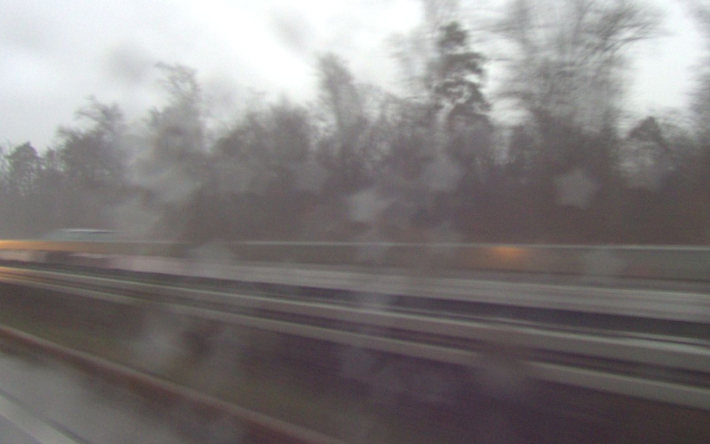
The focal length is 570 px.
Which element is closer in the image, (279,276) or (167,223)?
(279,276)

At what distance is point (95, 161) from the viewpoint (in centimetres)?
7352

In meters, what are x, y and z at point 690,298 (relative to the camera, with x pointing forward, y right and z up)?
(3.35, 2.06, -0.46)

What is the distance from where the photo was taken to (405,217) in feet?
15.0

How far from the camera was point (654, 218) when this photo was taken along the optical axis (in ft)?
92.0

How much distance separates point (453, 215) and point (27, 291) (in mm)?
10305

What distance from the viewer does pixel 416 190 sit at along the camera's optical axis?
15.2 feet

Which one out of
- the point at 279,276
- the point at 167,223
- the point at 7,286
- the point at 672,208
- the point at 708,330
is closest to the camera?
the point at 708,330

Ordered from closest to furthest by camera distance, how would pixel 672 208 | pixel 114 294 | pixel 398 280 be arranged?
1. pixel 398 280
2. pixel 114 294
3. pixel 672 208

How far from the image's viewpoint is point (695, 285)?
3.05 meters

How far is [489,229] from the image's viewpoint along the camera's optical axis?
13.1 ft

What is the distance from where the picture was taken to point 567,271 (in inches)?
141

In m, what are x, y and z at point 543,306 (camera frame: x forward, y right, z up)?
(4.16, 1.40, -0.61)

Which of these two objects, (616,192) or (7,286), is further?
(616,192)

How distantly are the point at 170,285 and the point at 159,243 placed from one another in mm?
774

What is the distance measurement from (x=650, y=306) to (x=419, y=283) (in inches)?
66.3

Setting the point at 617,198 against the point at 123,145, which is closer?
the point at 617,198

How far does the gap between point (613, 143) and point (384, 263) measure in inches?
1096

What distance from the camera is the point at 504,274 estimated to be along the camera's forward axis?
388cm

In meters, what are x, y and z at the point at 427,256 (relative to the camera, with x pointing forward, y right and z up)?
(4.43, 0.57, -0.26)

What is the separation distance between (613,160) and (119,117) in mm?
58278

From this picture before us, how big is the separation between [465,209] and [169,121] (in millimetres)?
62310

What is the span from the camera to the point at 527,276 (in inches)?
146
